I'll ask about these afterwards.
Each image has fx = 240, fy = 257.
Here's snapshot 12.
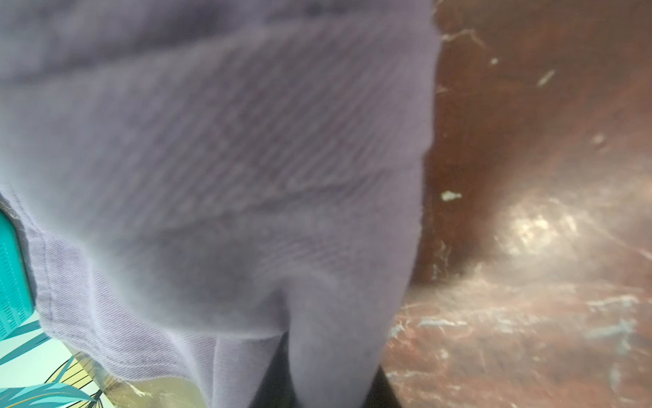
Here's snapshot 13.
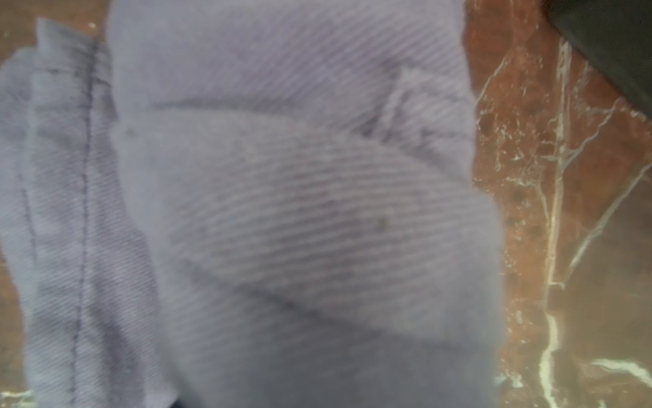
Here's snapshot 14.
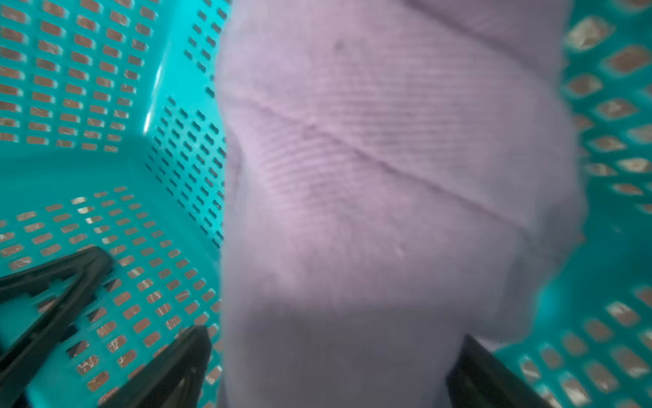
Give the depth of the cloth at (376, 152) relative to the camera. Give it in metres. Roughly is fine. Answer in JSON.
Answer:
{"answer_m": 0.06}
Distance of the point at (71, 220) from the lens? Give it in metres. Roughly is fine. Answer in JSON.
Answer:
{"answer_m": 0.17}
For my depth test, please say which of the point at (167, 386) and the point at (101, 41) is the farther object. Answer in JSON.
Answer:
{"answer": "point at (101, 41)"}
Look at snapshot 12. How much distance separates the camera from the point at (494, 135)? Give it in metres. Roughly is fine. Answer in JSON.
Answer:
{"answer_m": 0.07}
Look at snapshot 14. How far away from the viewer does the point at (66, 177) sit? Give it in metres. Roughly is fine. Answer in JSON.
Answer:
{"answer_m": 0.19}
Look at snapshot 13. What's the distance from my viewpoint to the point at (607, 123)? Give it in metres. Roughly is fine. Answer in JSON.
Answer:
{"answer_m": 0.18}
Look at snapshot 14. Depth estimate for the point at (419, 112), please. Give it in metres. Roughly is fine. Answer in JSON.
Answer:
{"answer_m": 0.06}
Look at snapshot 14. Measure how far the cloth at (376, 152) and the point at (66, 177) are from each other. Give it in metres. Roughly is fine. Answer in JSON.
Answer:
{"answer_m": 0.25}
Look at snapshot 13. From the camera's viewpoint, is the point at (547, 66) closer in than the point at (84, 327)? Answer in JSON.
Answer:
{"answer": false}
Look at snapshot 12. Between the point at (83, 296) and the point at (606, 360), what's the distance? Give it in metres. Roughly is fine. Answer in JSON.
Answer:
{"answer_m": 0.32}
